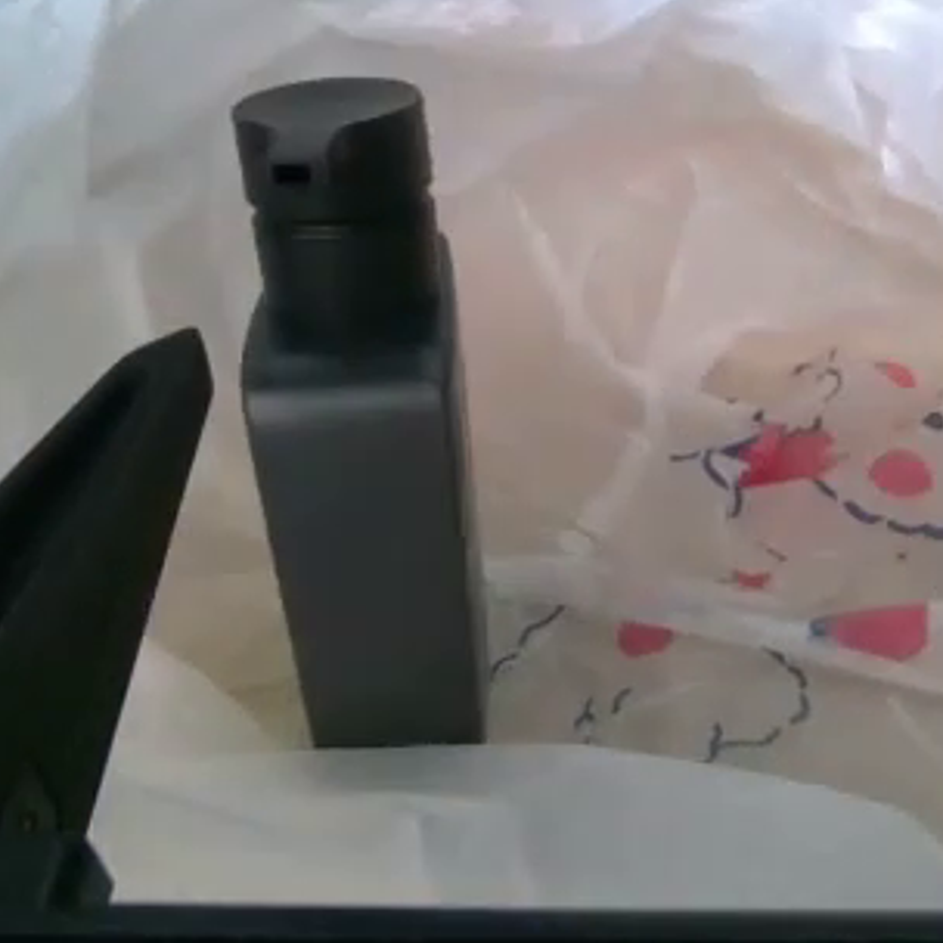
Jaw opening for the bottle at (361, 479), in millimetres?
33 mm.
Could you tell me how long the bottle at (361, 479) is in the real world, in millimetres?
121 mm.
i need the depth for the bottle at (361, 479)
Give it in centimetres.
16.1 cm.
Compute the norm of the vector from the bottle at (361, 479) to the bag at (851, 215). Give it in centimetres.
18.0 cm.
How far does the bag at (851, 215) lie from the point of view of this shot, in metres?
0.283 m.
